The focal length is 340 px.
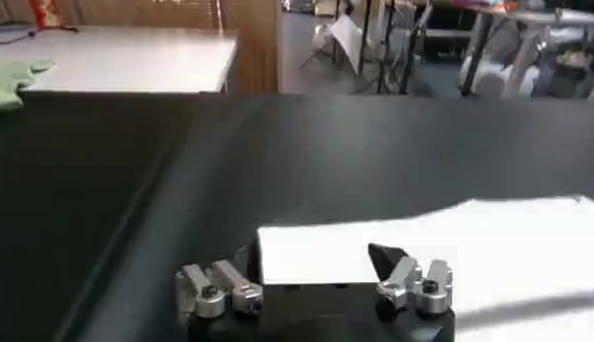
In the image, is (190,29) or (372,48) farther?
(372,48)

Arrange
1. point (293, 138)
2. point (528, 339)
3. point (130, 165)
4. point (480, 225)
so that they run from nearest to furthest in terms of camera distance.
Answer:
point (528, 339), point (480, 225), point (130, 165), point (293, 138)

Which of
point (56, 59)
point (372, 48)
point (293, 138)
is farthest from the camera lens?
point (372, 48)

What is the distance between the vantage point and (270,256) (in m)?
0.302

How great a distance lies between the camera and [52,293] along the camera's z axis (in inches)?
10.39

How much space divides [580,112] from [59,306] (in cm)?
79.7

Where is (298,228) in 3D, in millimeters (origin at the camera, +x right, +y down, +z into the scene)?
(1, 58, 334)

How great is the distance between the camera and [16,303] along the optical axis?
0.256 meters

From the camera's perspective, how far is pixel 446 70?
3.484 m

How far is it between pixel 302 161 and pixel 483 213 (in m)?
0.214

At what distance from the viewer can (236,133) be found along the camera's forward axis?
0.493 meters

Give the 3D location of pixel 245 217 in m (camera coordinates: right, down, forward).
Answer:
(-0.053, 0.048, 0.346)

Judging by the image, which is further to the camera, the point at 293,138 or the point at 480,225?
the point at 293,138

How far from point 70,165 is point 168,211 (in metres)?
0.168

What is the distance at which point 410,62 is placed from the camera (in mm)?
2276

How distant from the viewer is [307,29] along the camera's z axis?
495.7 centimetres

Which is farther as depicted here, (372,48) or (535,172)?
(372,48)

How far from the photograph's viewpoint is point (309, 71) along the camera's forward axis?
337.3 cm

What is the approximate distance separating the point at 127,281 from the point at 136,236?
53 mm

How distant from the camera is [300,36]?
4.588 metres

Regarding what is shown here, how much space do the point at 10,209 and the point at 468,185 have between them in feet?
1.681

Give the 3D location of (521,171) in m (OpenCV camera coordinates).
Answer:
(0.291, 0.000, 0.434)

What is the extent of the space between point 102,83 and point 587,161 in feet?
2.696
